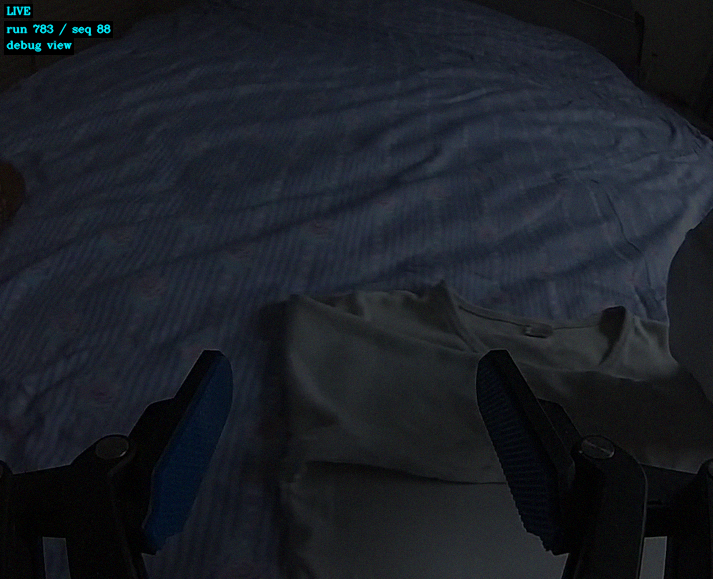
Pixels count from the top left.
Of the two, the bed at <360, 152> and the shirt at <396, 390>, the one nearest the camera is the shirt.
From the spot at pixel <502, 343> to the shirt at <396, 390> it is 92 mm.
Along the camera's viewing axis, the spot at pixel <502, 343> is 319 mm out.
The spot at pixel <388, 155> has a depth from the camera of 487 mm.
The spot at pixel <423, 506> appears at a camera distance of 231 mm.
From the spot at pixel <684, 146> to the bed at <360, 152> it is 953 mm.
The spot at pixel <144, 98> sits 512 mm from the camera.
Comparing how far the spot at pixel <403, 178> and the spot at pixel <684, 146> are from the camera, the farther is the spot at pixel <684, 146>.
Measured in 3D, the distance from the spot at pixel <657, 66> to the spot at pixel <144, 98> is 2442 mm.
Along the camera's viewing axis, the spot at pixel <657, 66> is 1815 mm out.
